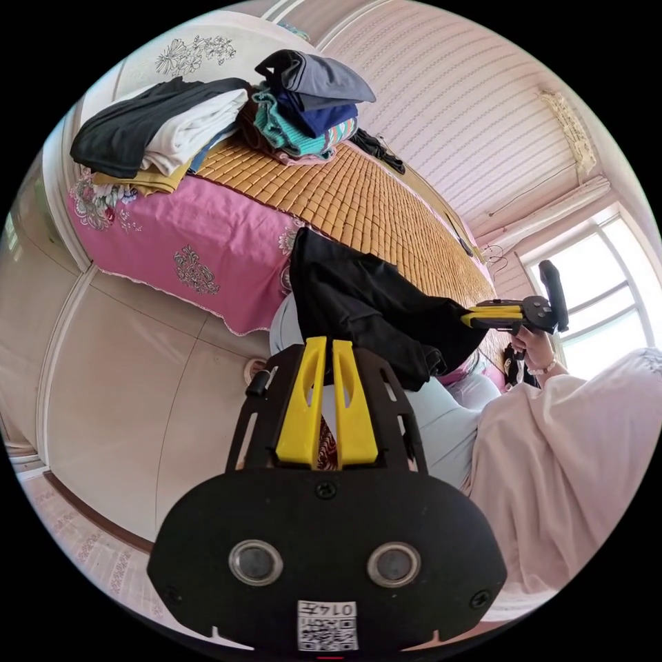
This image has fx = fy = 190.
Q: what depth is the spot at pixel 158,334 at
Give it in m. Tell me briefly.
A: 0.536 meters or so.
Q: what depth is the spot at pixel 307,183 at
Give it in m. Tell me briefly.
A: 0.385 meters or so.
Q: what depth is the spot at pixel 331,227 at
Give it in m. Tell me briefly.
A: 0.372 meters or so.
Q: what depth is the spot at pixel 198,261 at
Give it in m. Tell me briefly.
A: 0.311 meters or so.
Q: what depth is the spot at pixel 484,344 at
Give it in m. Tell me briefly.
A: 0.701 meters or so.
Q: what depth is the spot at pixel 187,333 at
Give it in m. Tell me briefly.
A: 0.598 meters or so.
